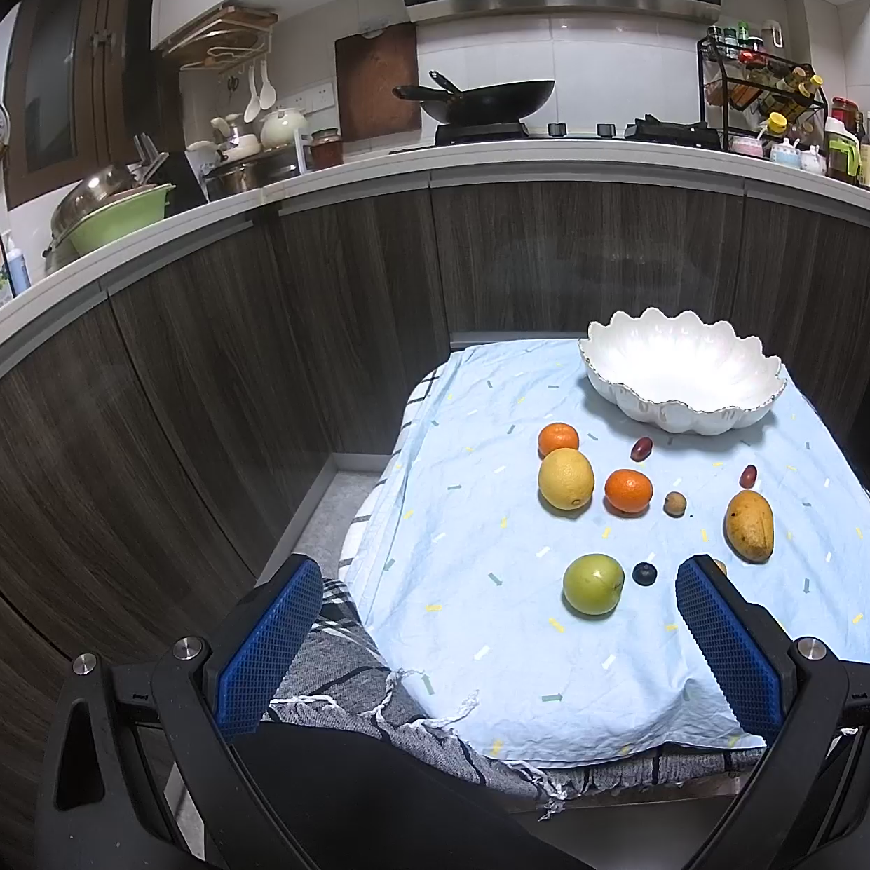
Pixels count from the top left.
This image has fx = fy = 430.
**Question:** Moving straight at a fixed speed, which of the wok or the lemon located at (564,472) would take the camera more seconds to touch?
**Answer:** the wok

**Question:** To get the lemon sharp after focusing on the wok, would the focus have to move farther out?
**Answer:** no

